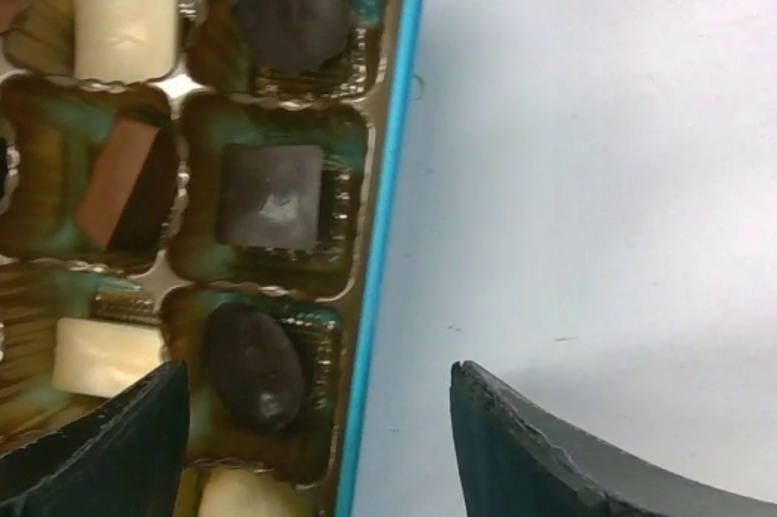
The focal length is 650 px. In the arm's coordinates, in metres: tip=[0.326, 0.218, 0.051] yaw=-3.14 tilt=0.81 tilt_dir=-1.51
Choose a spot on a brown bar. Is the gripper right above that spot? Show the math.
Brown bar: pixel (127, 148)
Where the gripper would land: (323, 358)
Error right in the image ≈ -0.050 m
Error up in the image ≈ 0.054 m
Image right, in the arm's axes = (cos(yaw), sin(yaw)) = (cos(-3.14), sin(-3.14)) = (-1.000, -0.002)
Image up, in the arm's axes = (-sin(yaw), cos(yaw)) = (0.002, -1.000)
Move = error right · image right + error up · image up = -0.050 · (-1.000, -0.002) + 0.054 · (0.002, -1.000) = (0.050, -0.054) m
Target = tip + move = (0.326, 0.218) + (0.050, -0.054) = (0.376, 0.164) m
Distance to move = √(0.050² + (-0.054)²) = 0.074 m
Lined up (within 0.02 m)? 0.074 ≥ 0.02, so no
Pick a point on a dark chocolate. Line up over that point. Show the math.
Dark chocolate: pixel (250, 351)
Where the gripper would land: (323, 358)
Error right in the image ≈ -0.018 m
Error up in the image ≈ 0.002 m
Image right, in the arm's axes = (cos(yaw), sin(yaw)) = (cos(-3.14), sin(-3.14)) = (-1.000, -0.002)
Image up, in the arm's axes = (-sin(yaw), cos(yaw)) = (0.002, -1.000)
Move = error right · image right + error up · image up = -0.018 · (-1.000, -0.002) + 0.002 · (0.002, -1.000) = (0.018, -0.002) m
Target = tip + move = (0.326, 0.218) + (0.018, -0.002) = (0.344, 0.216) m
Distance to move = √(0.018² + (-0.002)²) = 0.018 m
Lined up before moving (within 0.02 m)? 0.018 < 0.02, so yes
